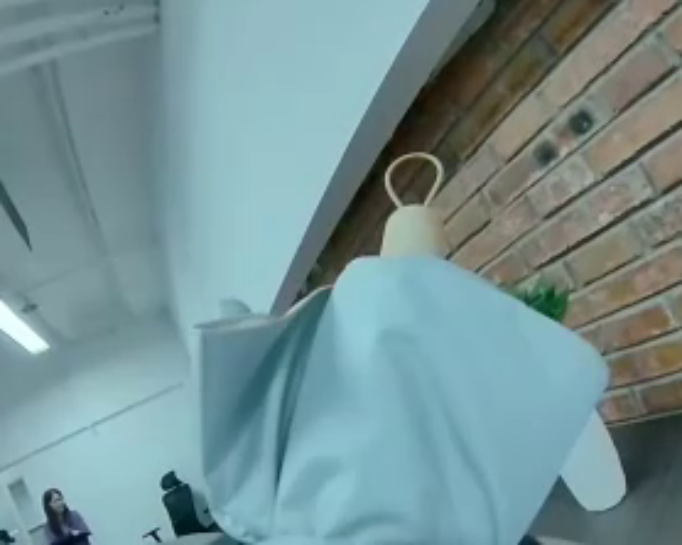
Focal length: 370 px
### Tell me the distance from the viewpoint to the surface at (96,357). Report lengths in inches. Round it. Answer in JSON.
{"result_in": 160}

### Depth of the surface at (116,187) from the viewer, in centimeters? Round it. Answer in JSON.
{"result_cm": 262}

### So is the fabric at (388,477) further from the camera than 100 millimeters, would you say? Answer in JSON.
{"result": false}

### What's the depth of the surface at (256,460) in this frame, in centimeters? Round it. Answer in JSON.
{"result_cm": 8}

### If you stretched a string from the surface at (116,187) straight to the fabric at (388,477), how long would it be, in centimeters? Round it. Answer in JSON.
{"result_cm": 313}

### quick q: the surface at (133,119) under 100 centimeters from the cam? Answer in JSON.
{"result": false}

